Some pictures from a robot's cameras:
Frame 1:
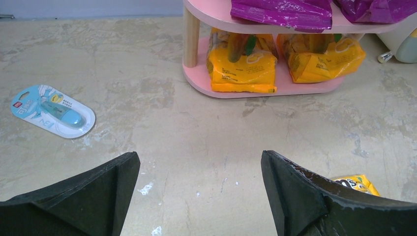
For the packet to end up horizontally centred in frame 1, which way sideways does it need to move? right
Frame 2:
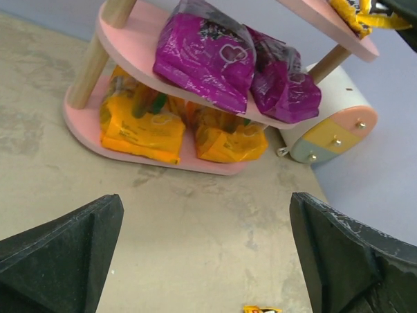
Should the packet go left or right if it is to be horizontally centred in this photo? right
